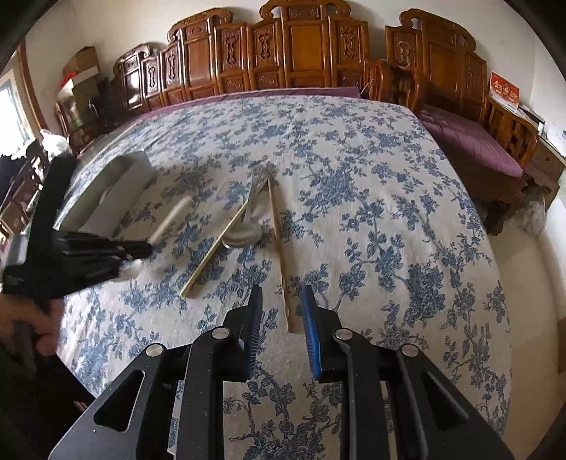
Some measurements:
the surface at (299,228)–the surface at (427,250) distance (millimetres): 149
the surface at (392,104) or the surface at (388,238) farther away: surface at (392,104)
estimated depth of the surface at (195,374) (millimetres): 54
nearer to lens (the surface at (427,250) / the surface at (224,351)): surface at (224,351)
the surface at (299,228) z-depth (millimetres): 238
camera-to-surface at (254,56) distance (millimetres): 939
